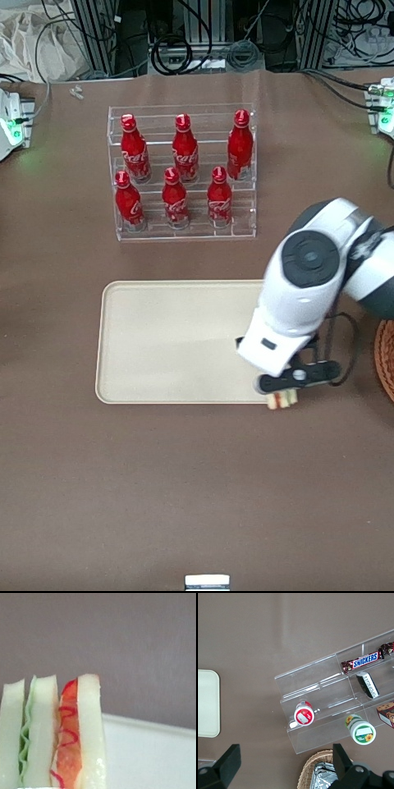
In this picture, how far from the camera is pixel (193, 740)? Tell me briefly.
About 30.3 cm from the camera.
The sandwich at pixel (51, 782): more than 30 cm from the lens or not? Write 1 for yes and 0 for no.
0
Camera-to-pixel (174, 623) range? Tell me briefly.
The camera is 30.4 cm from pixel (174, 623).
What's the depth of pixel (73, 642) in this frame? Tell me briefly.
29.8 cm.
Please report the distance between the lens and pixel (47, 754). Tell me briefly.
About 12.5 cm from the camera.
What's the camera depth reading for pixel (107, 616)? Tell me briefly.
That's 30.0 cm.
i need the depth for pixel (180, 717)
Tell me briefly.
It's 30.3 cm away.
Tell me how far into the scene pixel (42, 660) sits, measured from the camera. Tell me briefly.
Roughly 29.5 cm.
